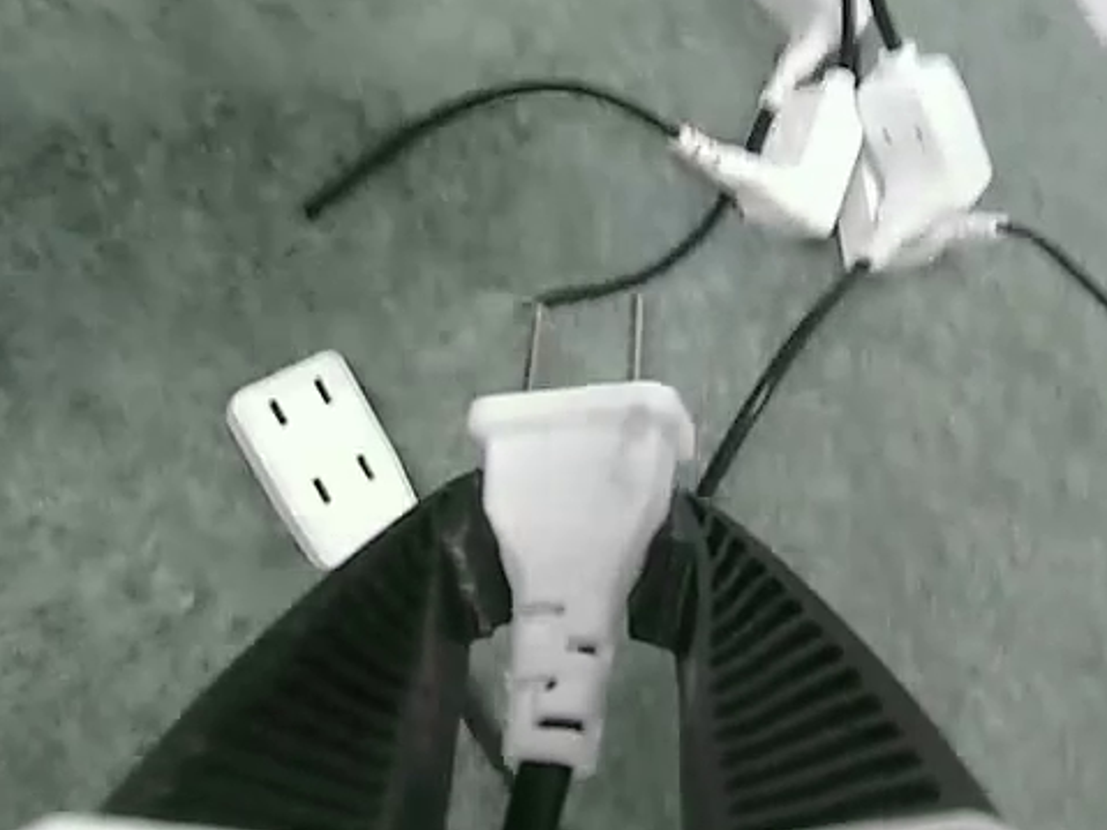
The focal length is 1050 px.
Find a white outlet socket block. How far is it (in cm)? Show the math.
Pixel: (322, 456)
Edge pixels: (264, 490), (382, 426)
Span in pixels = sqrt((382 - 264)^2 + (490 - 426)^2) = 134 px
Actual span ≈ 3.2 cm
Distance from the camera = focal length * actual span / span in pixels = 1050 * 3.2 / 134 = 25.1 cm
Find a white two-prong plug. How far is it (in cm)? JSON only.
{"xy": [578, 456], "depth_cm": 12.6}
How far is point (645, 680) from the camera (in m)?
0.306
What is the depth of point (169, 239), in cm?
27.6
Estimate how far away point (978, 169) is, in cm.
34.1
